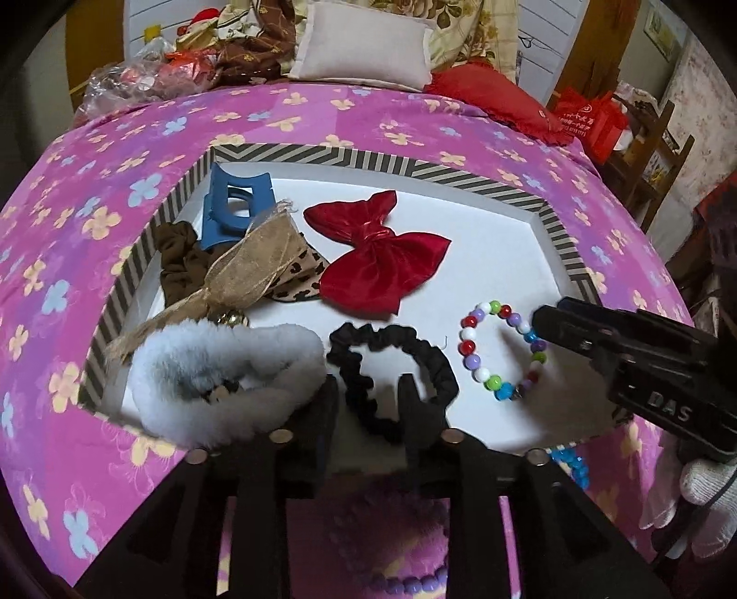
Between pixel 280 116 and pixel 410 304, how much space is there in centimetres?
33.9

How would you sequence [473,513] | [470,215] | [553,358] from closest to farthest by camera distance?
[473,513]
[553,358]
[470,215]

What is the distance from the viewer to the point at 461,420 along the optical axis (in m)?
0.144

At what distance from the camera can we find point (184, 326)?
93 millimetres

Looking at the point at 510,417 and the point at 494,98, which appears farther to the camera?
the point at 494,98

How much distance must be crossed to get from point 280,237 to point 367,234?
63 millimetres

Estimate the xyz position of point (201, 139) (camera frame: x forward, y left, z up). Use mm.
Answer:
(266, 214, 217)

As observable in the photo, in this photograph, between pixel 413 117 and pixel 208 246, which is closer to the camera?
pixel 208 246

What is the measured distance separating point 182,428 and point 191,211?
0.171 m

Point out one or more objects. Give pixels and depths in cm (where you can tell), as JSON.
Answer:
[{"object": "multicoloured plastic bead bracelet", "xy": [502, 350]}, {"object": "shallow striped-rim cardboard tray", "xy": [323, 155], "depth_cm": 21.1}]

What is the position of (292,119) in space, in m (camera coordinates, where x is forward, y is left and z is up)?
(0.281, 0.093, 0.233)

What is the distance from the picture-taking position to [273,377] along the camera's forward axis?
10.4 centimetres

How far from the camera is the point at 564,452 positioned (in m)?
0.133

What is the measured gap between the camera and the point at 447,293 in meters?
0.189

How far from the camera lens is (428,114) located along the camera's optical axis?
388 mm

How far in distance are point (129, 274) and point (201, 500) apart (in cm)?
13.9

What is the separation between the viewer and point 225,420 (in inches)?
3.29

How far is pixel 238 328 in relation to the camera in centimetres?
10.3
